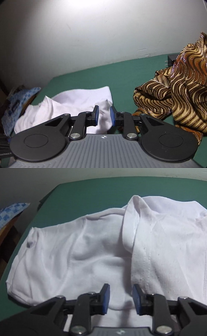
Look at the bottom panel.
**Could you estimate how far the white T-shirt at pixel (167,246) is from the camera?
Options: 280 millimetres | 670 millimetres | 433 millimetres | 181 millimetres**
181 millimetres

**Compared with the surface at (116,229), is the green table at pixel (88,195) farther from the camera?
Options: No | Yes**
Yes

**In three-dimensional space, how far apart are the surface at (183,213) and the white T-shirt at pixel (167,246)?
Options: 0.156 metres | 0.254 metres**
0.156 metres

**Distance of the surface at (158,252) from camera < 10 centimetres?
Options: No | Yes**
No

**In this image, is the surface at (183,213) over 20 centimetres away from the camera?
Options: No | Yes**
Yes

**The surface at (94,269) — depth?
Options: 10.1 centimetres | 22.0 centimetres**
22.0 centimetres

